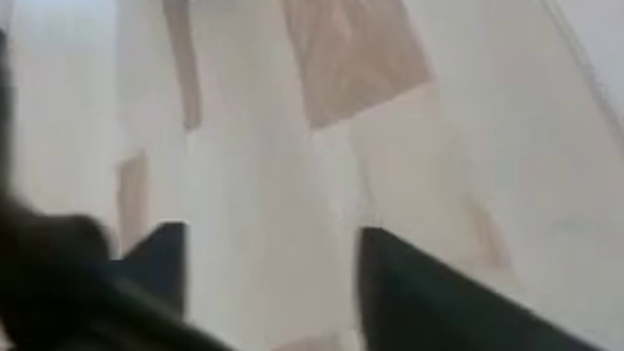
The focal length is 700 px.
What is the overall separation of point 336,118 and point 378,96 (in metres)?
0.02

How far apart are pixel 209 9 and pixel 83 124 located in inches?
3.12

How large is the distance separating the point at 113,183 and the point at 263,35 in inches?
3.49

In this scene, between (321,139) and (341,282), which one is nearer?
(341,282)

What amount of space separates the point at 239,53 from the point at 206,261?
0.09 meters

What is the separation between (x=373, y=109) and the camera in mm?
250

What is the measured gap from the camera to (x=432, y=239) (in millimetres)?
220

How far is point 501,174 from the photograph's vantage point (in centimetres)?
22.0

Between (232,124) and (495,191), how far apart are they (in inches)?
4.16

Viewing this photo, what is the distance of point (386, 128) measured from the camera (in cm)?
24.5

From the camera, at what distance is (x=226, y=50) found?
298 mm

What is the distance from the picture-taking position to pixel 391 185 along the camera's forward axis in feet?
0.77

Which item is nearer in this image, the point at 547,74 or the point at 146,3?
the point at 547,74

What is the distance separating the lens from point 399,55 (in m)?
0.26

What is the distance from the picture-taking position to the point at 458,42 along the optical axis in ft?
0.81

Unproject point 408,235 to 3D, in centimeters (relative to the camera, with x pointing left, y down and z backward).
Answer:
(-2.8, 1.8, -22.3)

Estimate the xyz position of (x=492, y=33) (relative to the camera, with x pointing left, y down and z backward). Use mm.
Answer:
(-60, -48, -244)

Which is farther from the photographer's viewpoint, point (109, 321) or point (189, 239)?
point (189, 239)

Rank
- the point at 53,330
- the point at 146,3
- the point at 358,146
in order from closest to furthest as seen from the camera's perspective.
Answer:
1. the point at 53,330
2. the point at 358,146
3. the point at 146,3

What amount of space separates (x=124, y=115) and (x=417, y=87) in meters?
0.13

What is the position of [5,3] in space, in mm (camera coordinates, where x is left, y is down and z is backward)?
(188, -106, -405)

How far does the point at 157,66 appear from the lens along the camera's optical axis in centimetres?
31.4

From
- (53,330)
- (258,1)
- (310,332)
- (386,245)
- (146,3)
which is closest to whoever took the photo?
(53,330)
